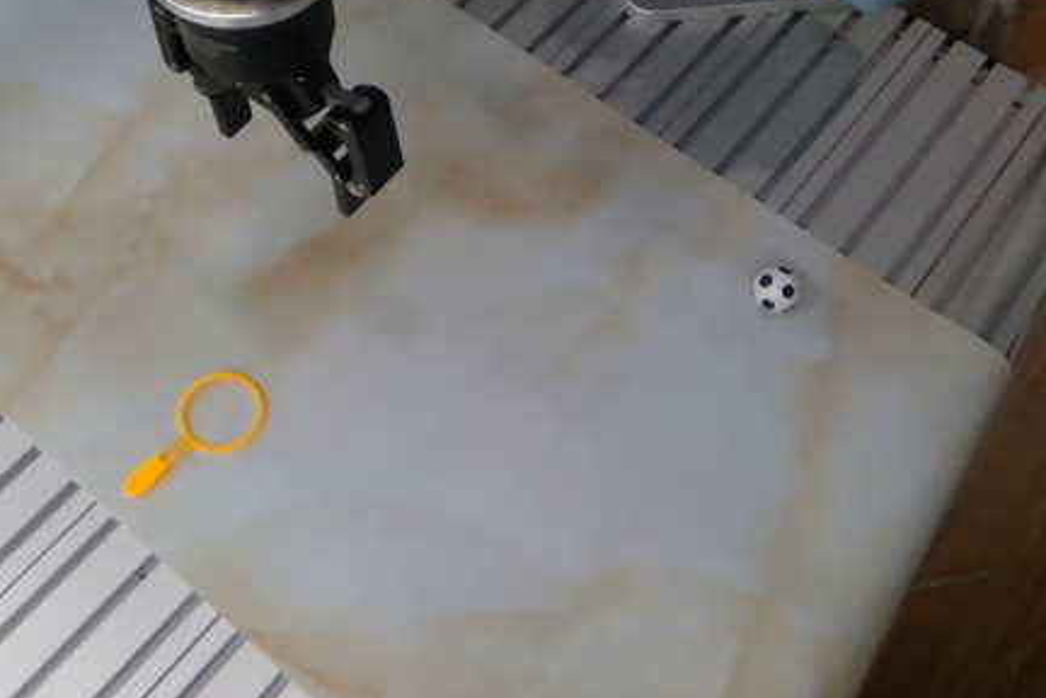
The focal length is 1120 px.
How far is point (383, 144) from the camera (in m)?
0.566
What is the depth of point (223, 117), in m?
0.642
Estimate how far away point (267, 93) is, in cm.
55.6
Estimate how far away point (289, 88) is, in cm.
55.4
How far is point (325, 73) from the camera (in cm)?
55.4
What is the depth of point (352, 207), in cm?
62.4
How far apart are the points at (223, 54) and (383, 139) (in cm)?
9.1
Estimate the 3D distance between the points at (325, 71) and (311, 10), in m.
0.044
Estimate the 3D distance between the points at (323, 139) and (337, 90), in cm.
3.8
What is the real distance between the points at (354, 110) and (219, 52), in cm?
6.8
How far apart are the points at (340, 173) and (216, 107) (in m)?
0.098
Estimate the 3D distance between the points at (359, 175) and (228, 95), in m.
0.115
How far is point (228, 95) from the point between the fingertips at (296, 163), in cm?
5.3
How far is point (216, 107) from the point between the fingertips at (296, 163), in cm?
5.4
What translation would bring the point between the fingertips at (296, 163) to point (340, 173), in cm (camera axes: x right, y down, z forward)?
3.4, 1.1, -6.1
